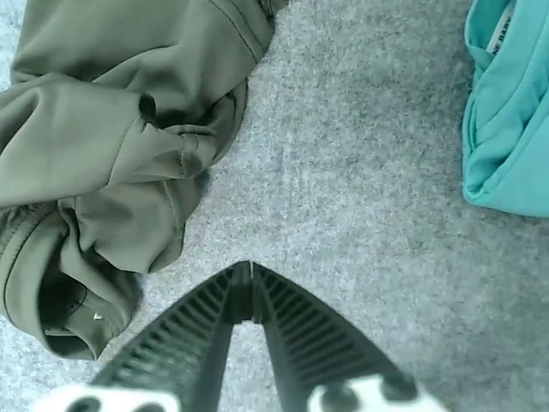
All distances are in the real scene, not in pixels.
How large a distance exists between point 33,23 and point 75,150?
7.7cm

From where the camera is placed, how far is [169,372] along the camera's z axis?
0.08 meters

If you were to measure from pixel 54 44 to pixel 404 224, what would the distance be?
0.19 metres

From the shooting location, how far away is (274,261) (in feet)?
0.69

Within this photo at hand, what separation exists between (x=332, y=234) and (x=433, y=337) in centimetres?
7.8

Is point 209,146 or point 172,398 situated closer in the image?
point 172,398

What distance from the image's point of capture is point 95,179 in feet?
0.53

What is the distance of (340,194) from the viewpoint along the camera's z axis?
7.78 inches

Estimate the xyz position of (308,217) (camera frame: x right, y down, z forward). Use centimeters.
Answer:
(2.1, 0.8, 20.3)

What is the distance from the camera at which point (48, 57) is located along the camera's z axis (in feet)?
0.61

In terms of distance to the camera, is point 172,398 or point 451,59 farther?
point 451,59

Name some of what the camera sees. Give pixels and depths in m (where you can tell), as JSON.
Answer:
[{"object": "teal shirt", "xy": [509, 130]}, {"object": "crumpled olive shirt", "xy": [94, 130], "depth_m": 0.159}]

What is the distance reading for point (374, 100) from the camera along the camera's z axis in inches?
7.38

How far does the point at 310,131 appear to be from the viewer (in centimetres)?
19.8

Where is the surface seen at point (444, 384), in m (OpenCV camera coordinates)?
(0.098, 0.100, 0.216)

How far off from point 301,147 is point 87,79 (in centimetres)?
11.0

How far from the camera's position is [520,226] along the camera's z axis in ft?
0.63
